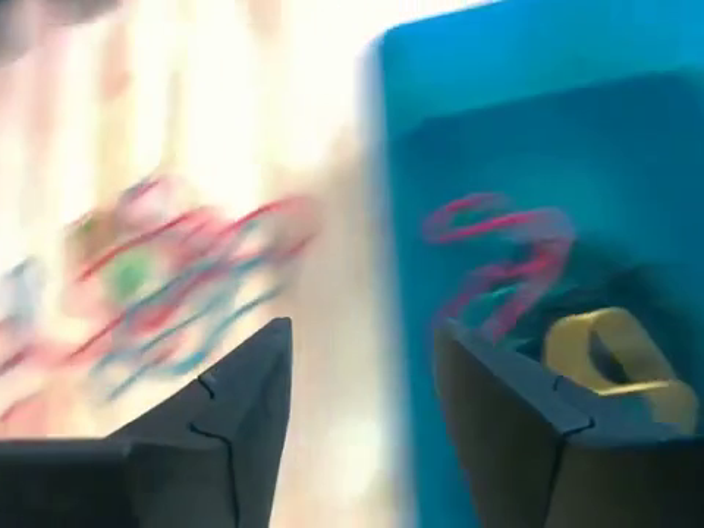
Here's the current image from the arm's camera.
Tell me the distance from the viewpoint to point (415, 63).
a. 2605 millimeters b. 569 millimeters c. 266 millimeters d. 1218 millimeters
c

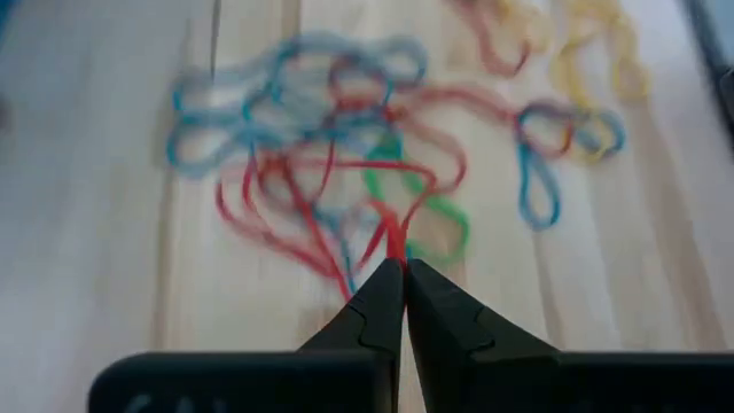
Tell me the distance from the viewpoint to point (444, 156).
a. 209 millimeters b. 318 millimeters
a

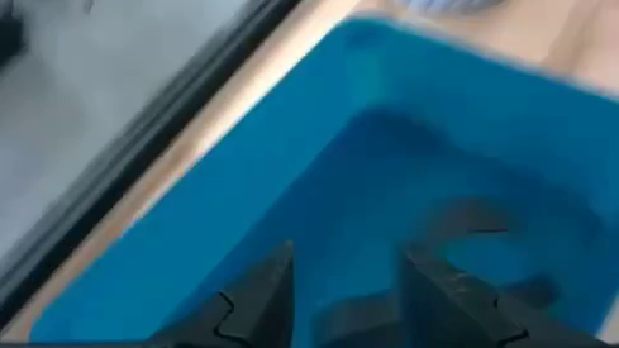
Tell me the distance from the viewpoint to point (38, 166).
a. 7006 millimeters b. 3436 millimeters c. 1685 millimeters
c

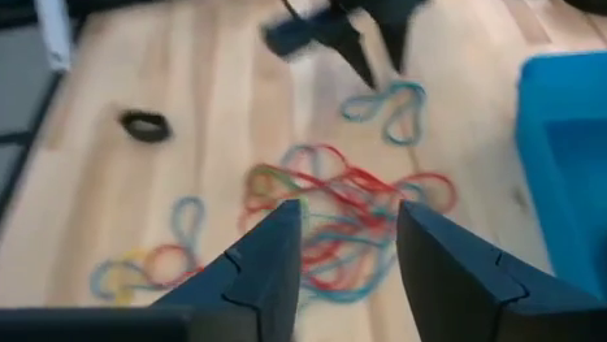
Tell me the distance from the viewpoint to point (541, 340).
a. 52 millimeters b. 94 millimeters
a

